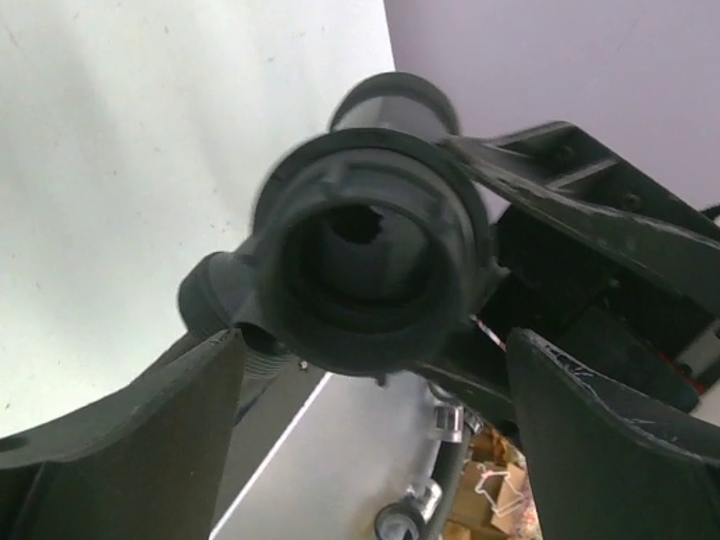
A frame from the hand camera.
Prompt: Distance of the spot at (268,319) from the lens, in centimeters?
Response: 14.2 centimeters

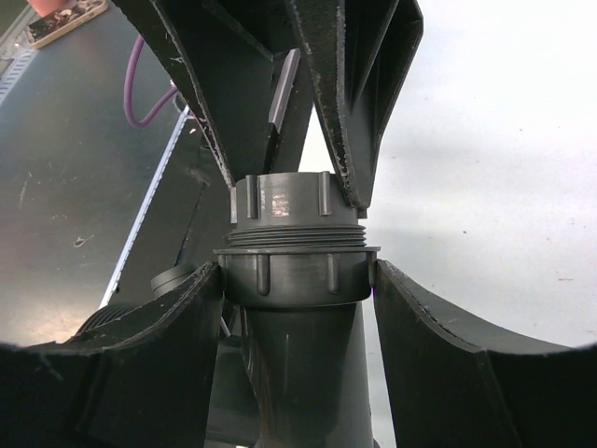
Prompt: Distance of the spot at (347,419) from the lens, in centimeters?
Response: 13.2 centimeters

